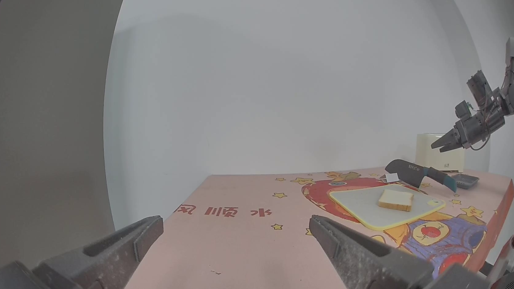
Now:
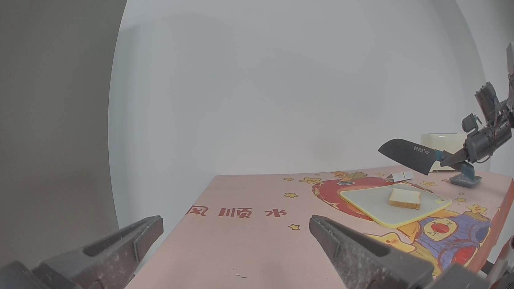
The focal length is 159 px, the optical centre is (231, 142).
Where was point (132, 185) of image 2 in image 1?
[128, 185]
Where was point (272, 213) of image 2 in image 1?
[257, 213]
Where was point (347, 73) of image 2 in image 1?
[341, 73]
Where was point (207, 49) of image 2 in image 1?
[200, 51]
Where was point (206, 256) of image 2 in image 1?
[186, 252]
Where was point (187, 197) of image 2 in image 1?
[181, 196]
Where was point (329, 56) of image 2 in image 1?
[322, 56]
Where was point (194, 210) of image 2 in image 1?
[182, 209]
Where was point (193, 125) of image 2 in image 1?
[187, 125]
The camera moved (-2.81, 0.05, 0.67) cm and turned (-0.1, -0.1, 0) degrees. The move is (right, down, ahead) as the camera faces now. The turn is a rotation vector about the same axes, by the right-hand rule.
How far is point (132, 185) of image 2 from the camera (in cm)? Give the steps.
Same point in image 1: (128, 185)
Lens distortion: too large to triangulate
Depth by eye ≈ 67.4 cm
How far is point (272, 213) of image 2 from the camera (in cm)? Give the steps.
Same point in image 1: (257, 213)
Lens distortion: too large to triangulate
Depth by eye ≈ 30.0 cm
